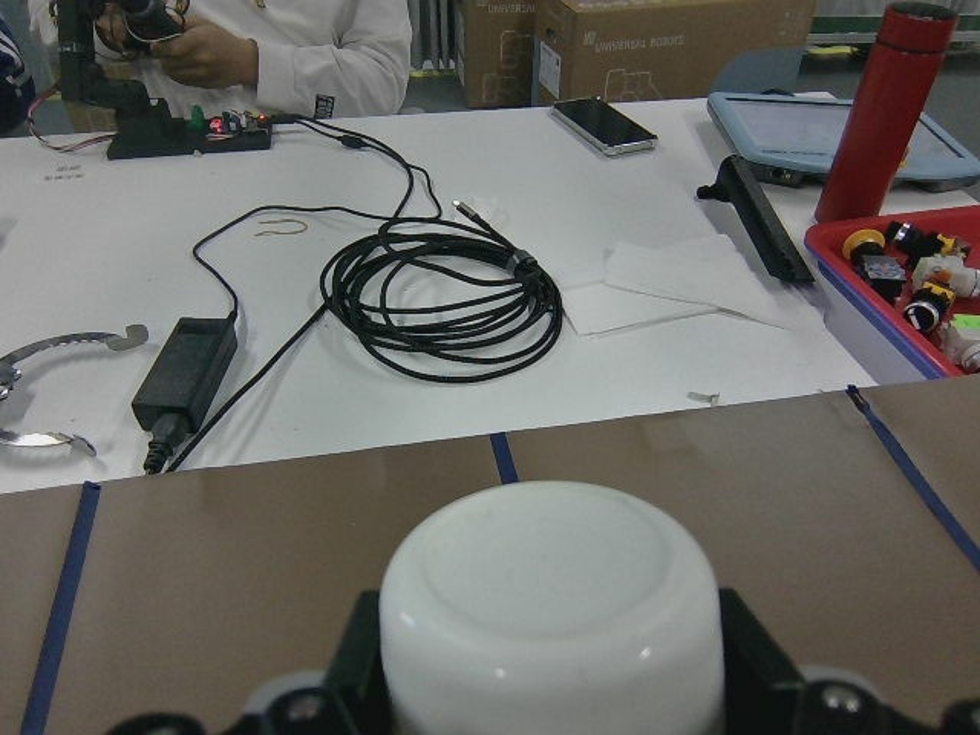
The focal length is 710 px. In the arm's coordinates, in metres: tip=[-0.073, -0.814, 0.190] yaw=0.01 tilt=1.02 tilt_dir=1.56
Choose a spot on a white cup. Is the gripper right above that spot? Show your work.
White cup: at (548, 608)
Where the gripper would land: (545, 623)
Error right in the image ≈ -0.003 m
Error up in the image ≈ -0.026 m (measured parallel to the ground, though from here the point appears above the landing spot)
Image right, in the arm's axes = (cos(yaw), sin(yaw)) = (cos(0.01), sin(0.01)) = (1.000, 0.010)
Image up, in the arm's axes = (-sin(yaw), cos(yaw)) = (-0.010, 1.000)
Move = error right * image right + error up * image up = -0.003 * (1.000, 0.010) + (-0.026) * (-0.010, 1.000) = (-0.003, -0.026) m
New position = tip + move = (-0.073, -0.814) + (-0.003, -0.026) = (-0.076, -0.840) m
Length of the move = sqrt((-0.003)^2 + (-0.026)^2) = 0.026 m
Lined up (within 0.02 m)? 0.026 >= 0.02, so no
